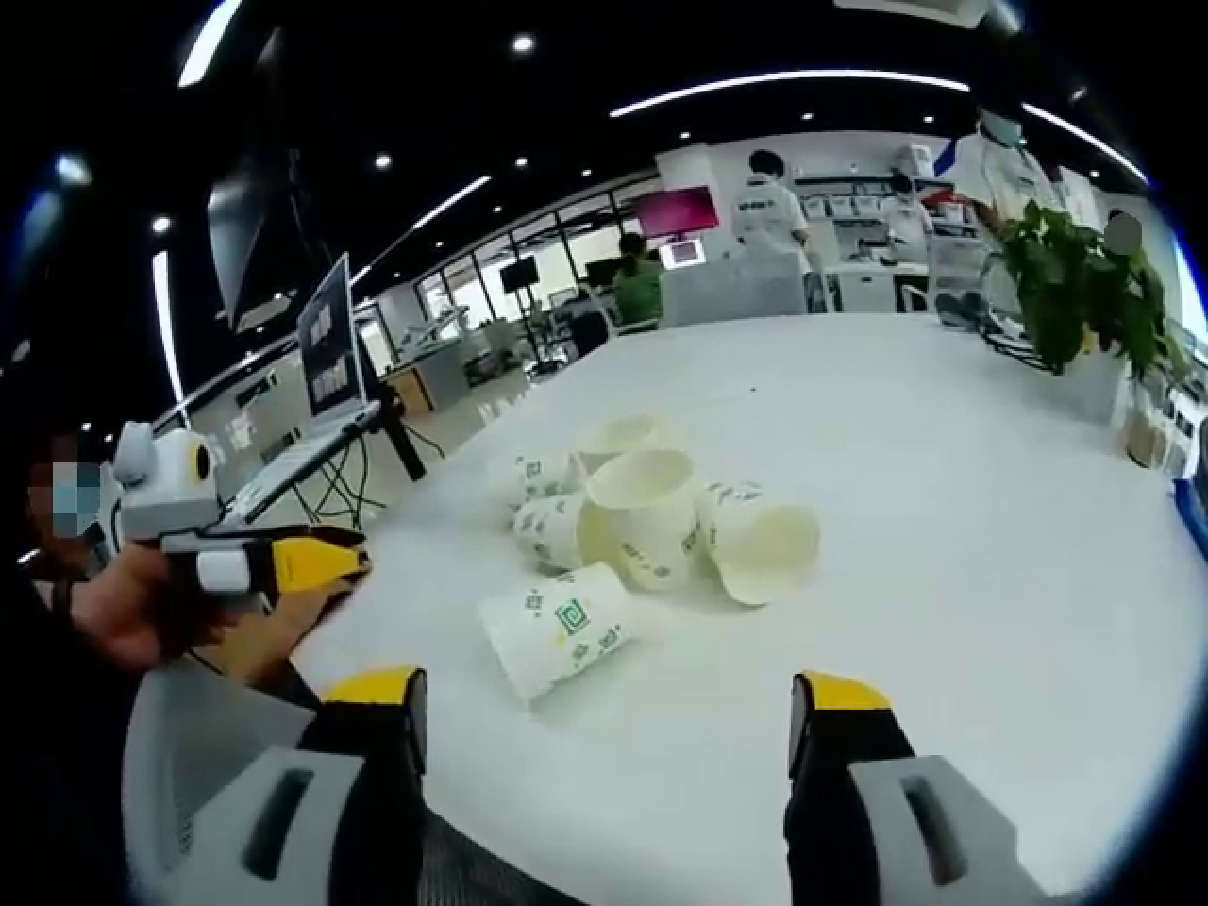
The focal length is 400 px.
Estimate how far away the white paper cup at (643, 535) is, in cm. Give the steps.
Real size ≈ 10.1 cm
Opposite edges: (640, 451), (646, 588)
Size in the image = √((646 - 640)² + (588 - 451)²) = 137 px
Distance from the camera = focal length × real size / size in the image = 400 × 10.1 / 137 = 29.5 cm
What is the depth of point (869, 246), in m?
2.649
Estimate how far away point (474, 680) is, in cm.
24.9
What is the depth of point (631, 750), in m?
0.181
